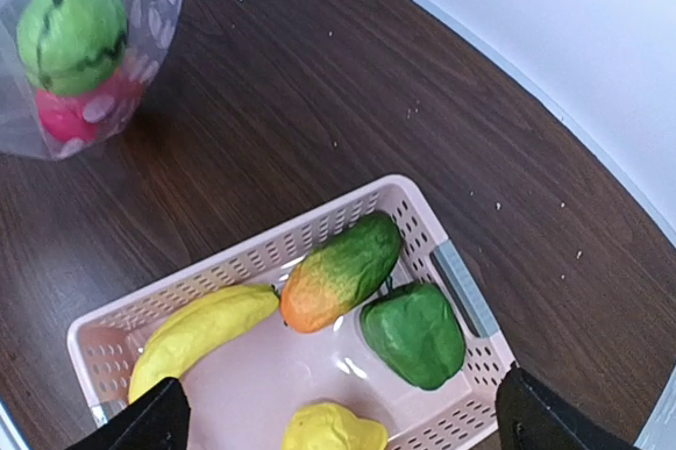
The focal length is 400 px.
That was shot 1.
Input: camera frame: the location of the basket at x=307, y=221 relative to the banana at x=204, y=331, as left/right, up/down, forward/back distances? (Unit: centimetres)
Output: right 7.5 centimetres, then up 8.0 centimetres, then forward 2.2 centimetres
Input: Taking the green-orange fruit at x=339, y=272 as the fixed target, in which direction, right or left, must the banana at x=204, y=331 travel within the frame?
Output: right
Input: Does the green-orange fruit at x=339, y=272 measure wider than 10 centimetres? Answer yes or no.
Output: no
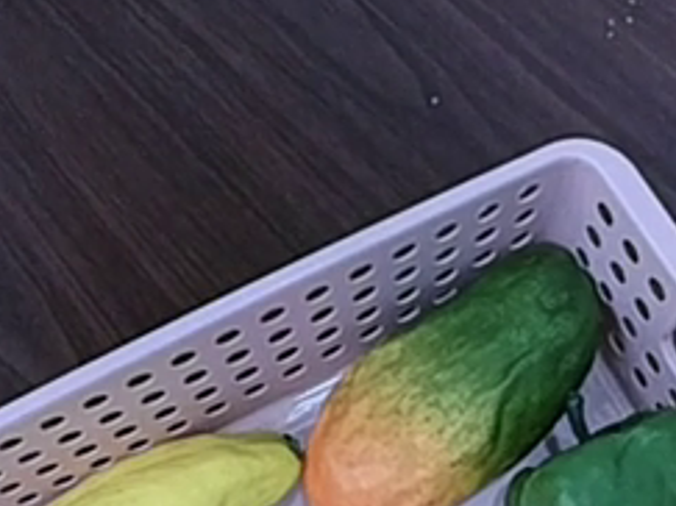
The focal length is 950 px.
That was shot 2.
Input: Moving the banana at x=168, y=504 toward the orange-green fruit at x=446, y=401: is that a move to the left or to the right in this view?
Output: right
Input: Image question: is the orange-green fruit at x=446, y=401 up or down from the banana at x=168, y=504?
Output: up
